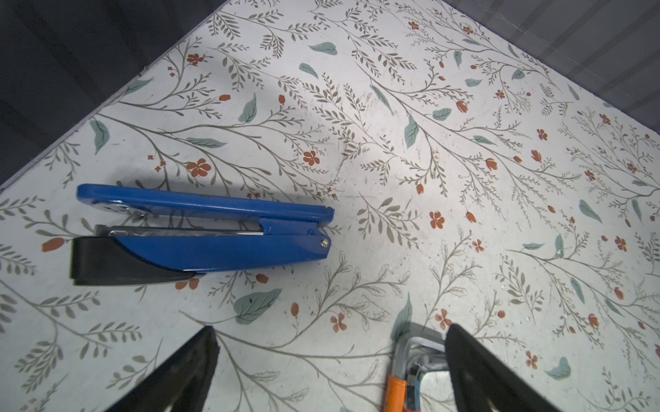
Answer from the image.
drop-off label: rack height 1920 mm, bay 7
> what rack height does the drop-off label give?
1920 mm
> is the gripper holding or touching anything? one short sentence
It doesn't appear to be holding anything; the fingers are open.
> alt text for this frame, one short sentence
A blue stapler and a partly visible orange and grey tool lie on a floral-patterned surface.
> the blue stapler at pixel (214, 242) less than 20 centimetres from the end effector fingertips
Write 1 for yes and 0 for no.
1
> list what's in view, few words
blue stapler, orange and grey metal tool, floral cloth, gripper fingers
